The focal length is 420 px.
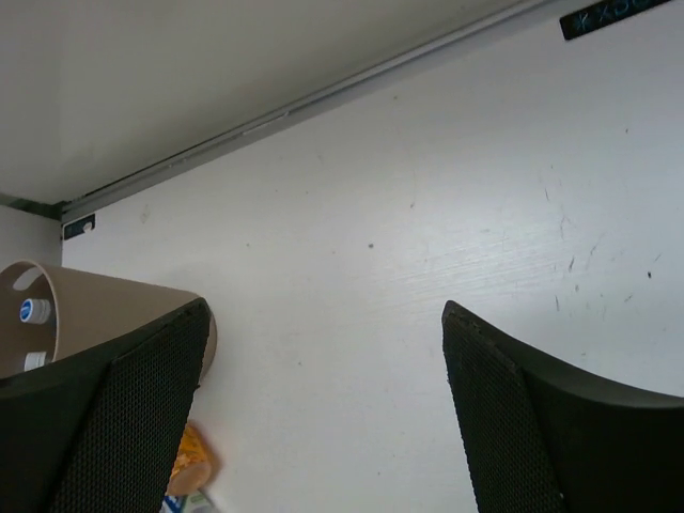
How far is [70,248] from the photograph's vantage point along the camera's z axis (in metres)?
0.878

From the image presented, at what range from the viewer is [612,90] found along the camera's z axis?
0.444m

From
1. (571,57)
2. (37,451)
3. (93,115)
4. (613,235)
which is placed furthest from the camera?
(93,115)

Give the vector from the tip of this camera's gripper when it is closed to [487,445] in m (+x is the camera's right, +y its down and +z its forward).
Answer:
(0.042, 0.028, -0.048)

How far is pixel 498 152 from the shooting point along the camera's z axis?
0.491m

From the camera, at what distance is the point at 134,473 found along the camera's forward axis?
9.6 cm

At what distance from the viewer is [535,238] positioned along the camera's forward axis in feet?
1.505

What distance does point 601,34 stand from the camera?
45.7 cm

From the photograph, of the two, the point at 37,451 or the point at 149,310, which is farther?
the point at 149,310

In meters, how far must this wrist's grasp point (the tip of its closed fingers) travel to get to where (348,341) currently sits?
0.405

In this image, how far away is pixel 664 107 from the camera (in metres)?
0.420

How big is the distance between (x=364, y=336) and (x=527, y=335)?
0.630ft

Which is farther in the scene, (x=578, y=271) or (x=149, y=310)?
(x=149, y=310)

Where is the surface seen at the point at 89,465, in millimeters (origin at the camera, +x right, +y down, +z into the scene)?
(-49, 39, 79)

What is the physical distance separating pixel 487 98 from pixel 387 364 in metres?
0.348

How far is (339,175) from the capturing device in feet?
1.935

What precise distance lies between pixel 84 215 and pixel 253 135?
17.96 inches

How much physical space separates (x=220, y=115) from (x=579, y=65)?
50.9 centimetres

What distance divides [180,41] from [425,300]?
44.0 cm

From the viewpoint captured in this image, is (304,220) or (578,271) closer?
(578,271)

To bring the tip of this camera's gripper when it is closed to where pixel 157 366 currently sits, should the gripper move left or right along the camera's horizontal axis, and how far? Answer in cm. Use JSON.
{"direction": "left", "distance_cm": 4.1}

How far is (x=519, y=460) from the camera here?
0.083m

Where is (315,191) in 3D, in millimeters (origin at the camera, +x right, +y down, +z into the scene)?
(-38, -102, 604)

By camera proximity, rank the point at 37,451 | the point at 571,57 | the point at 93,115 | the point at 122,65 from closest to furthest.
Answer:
1. the point at 37,451
2. the point at 571,57
3. the point at 122,65
4. the point at 93,115

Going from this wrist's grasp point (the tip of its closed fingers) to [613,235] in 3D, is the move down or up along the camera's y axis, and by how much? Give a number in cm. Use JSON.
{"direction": "up", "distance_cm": 4.4}

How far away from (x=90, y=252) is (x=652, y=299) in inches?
36.42

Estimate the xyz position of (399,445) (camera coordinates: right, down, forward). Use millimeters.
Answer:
(68, 216, 494)
